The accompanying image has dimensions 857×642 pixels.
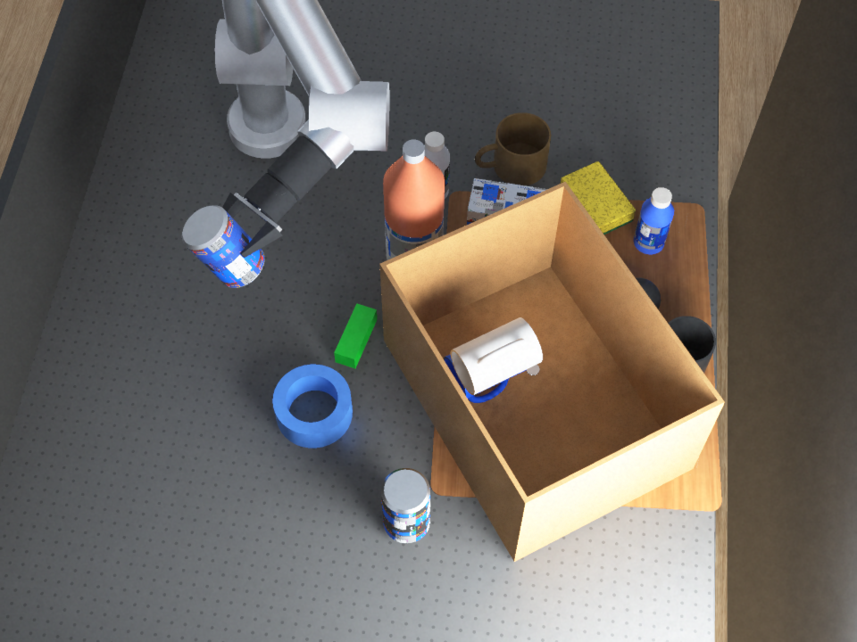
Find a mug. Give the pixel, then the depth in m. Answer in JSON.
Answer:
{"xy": [496, 356], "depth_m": 1.698}

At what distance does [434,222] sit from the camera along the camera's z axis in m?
1.832

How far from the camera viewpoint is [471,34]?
2.248m

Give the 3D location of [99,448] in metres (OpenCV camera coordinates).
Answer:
(-0.482, 0.188, 1.844)

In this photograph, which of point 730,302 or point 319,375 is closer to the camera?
point 319,375

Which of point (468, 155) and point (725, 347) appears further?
point (725, 347)

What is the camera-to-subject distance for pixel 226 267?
5.791 ft

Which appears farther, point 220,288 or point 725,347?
point 725,347

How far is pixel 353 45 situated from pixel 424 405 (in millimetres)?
729

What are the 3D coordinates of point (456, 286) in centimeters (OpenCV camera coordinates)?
(4.2, -5.2, 189.5)

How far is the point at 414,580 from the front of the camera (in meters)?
1.748

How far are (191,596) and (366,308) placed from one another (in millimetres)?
501

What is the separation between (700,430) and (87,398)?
0.896m

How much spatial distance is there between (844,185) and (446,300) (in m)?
0.610

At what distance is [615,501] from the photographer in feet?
5.795

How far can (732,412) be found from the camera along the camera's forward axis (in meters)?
2.511

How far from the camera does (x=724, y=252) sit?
275.5cm

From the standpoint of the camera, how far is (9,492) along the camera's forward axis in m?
1.810
